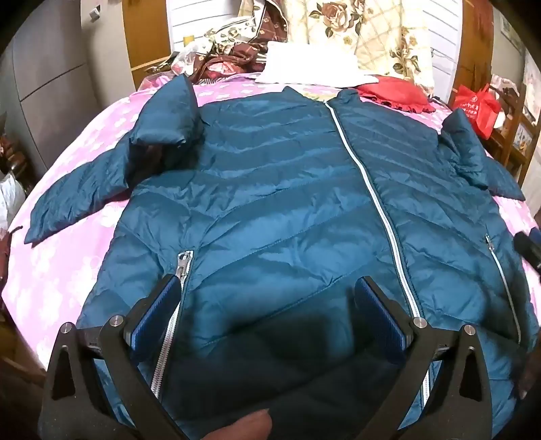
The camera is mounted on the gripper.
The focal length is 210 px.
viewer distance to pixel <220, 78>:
697 mm
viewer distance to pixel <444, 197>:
196 mm
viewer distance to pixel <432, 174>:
232 mm
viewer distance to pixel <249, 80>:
650 mm
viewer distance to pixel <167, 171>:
217 mm
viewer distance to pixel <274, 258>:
146 mm
